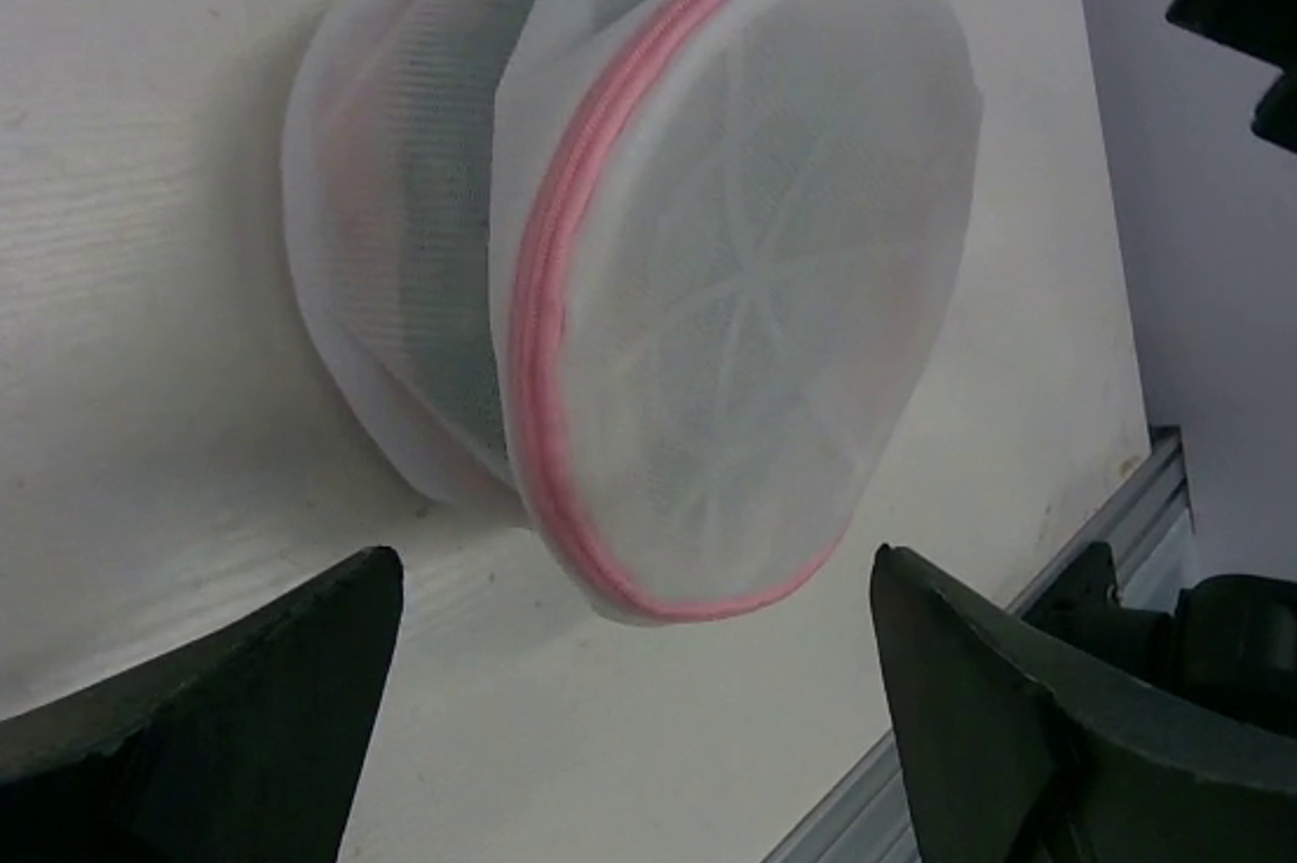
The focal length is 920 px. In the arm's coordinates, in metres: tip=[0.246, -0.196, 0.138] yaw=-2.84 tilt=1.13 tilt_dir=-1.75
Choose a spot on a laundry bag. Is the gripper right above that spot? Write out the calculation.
Laundry bag: at (627, 184)
Where the gripper would land: (311, 524)
Error right in the image: about 0.006 m
Error up in the image: about 0.066 m
Image right, in the arm's axes = (cos(yaw), sin(yaw)) = (cos(-2.84), sin(-2.84)) = (-0.955, -0.297)
Image up, in the arm's axes = (-sin(yaw), cos(yaw)) = (0.297, -0.955)
Move = error right * image right + error up * image up = 0.006 * (-0.955, -0.297) + 0.066 * (0.297, -0.955) = (0.014, -0.065) m
Target = tip + move = (0.246, -0.196) + (0.014, -0.065) = (0.260, -0.261) m
Length of the move = sqrt(0.014^2 + (-0.065)^2) = 0.066 m
Lined up (within 0.02 m)? 0.066 >= 0.02, so no
